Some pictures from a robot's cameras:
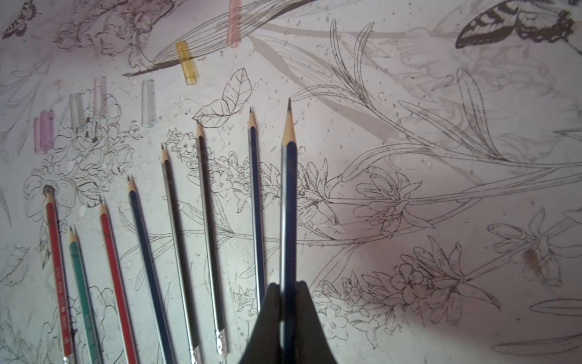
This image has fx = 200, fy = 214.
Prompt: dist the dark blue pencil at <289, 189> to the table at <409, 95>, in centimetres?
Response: 12.0

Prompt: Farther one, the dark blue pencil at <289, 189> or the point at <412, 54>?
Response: point at <412, 54>

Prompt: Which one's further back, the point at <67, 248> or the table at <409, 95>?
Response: point at <67, 248>

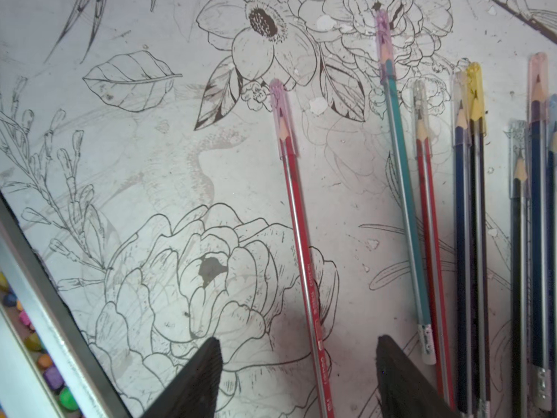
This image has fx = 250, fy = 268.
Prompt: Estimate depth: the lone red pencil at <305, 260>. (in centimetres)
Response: 14.4

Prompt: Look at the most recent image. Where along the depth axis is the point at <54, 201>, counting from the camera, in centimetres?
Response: 15.6

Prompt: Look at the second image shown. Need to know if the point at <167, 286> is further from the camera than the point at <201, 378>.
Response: yep

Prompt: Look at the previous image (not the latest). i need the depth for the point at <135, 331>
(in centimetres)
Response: 18.5

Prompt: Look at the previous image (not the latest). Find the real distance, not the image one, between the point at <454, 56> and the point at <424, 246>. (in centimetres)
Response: 12.4

